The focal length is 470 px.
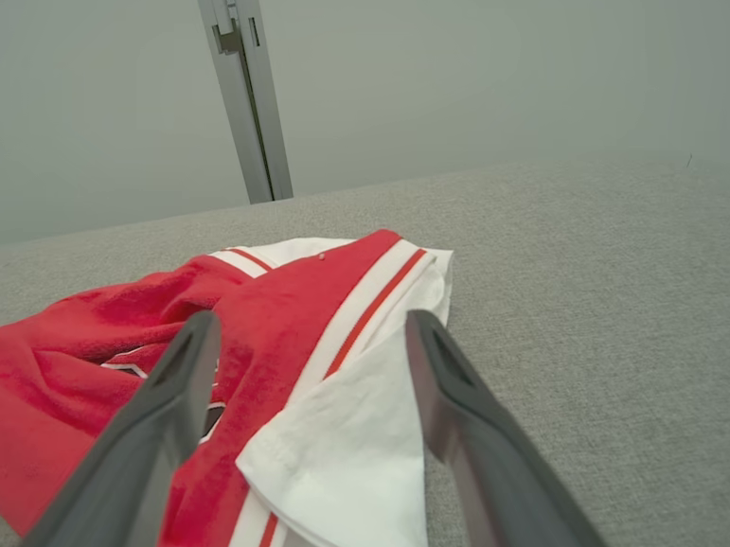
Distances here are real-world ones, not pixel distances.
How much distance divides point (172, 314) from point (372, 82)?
53.0 cm

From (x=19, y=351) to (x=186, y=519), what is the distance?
12.7 cm

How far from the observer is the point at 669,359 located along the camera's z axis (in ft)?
0.774

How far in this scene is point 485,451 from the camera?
0.074 meters

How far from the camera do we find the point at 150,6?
22.91 inches

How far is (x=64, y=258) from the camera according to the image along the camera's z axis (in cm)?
37.7

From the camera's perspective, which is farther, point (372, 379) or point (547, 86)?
point (547, 86)

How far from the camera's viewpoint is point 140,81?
62.8 centimetres

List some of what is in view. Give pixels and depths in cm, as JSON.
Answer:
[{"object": "metal post", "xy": [243, 70], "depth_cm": 64.5}]

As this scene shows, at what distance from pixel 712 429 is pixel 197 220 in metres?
0.390

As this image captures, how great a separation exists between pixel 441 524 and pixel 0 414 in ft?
0.607

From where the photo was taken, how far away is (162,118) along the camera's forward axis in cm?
65.8

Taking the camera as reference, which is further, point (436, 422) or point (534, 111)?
point (534, 111)

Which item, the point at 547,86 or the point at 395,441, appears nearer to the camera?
the point at 395,441

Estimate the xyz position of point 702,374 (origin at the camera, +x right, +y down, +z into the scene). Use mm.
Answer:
(150, 45, 228)

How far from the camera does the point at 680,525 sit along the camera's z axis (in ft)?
0.572

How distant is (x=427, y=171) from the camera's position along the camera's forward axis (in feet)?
2.458

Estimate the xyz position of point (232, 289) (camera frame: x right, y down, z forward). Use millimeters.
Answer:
(-62, 7, 215)
